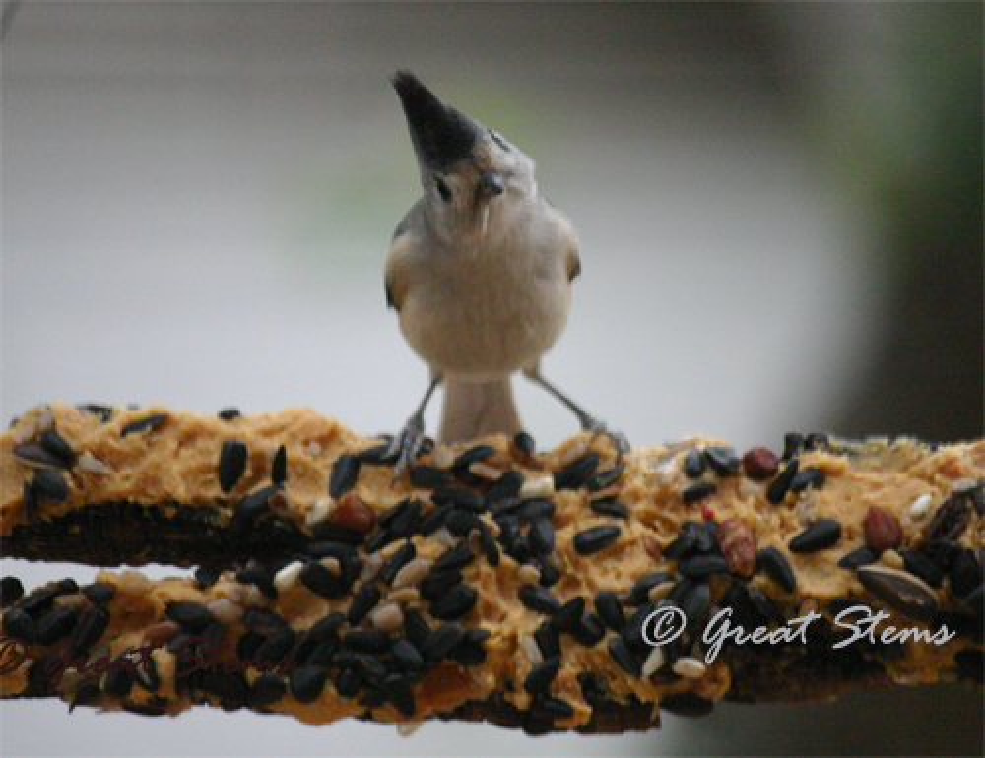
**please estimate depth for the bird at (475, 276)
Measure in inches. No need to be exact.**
11

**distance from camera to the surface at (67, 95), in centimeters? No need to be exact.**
38

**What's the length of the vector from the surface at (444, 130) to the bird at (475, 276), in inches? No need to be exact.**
2

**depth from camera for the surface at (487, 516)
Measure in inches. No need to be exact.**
10

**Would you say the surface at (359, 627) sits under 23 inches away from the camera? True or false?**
true

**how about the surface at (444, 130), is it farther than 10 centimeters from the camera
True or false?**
true

